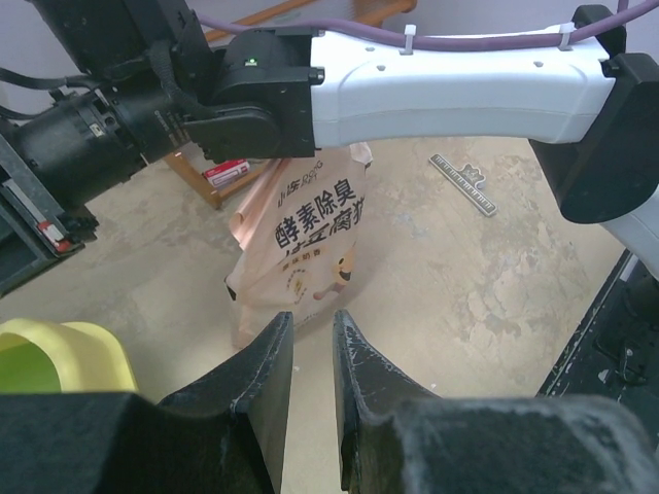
The range from the camera to pixel (581, 20) is 262 mm.
The camera's distance to pixel (236, 185) is greater than its distance to pixel (358, 305) by 82 mm.
The depth of pixel (173, 317) is 518 mm.
Pixel (201, 296) is at a depth of 536 mm.
The distance from the camera to pixel (469, 176) is 664 mm.
Pixel (167, 362) lies at roughly 484 mm from the camera.
